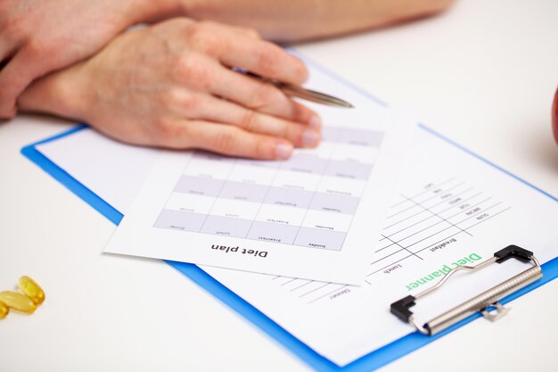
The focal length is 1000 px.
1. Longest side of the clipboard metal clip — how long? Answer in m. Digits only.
0.110
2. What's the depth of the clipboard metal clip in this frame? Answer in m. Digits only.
0.760
